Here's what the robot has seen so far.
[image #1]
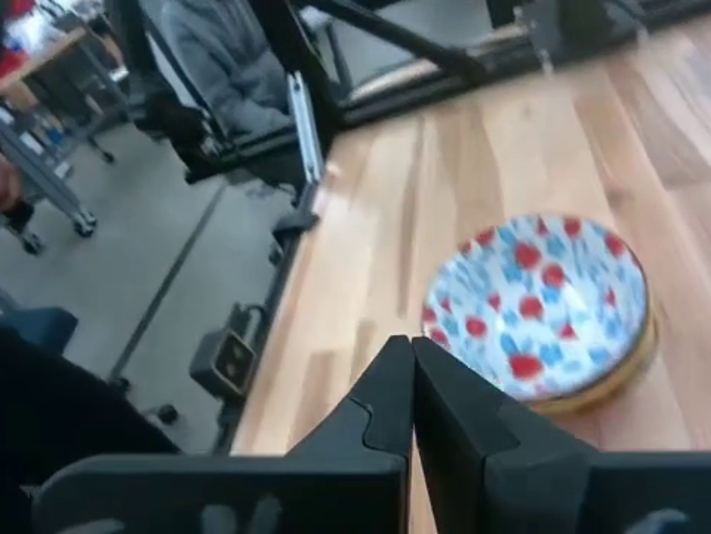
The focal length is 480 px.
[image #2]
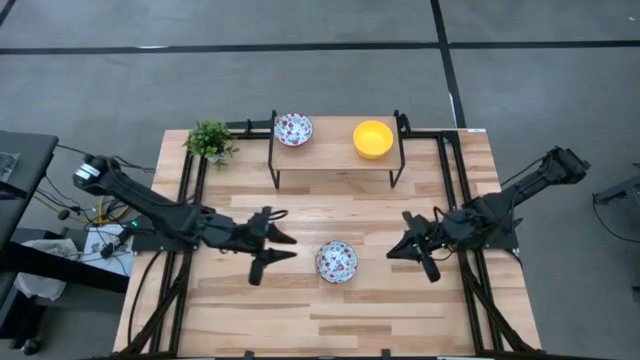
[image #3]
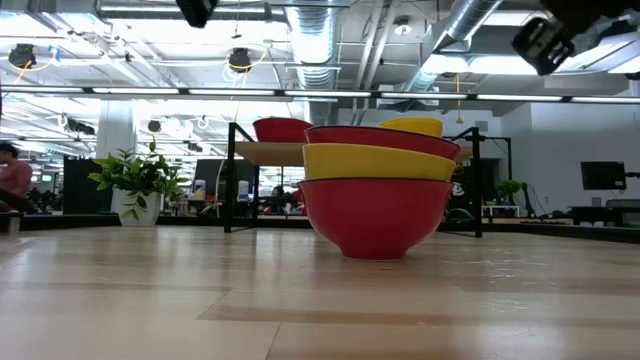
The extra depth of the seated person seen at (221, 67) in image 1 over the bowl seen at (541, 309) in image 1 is 33.7 inches.
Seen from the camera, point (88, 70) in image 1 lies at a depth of 139.7 inches.
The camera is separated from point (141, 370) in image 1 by 77.1 inches.
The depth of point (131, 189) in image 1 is 141.6 inches.
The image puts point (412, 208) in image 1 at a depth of 20.5 inches.
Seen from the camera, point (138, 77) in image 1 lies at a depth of 28.1 inches.
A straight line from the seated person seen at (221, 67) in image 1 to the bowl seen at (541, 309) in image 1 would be 42.8 inches long.
